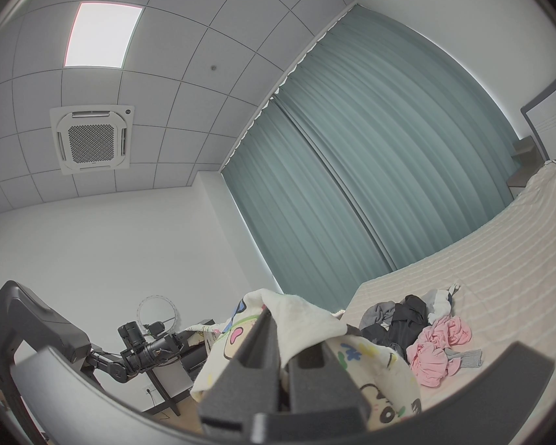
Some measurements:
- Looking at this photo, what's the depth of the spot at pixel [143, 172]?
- 1988 mm
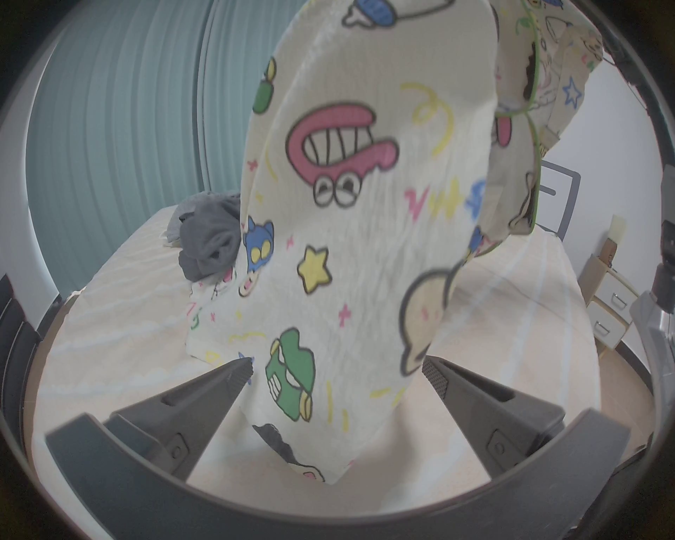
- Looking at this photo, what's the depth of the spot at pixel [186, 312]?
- 165 mm
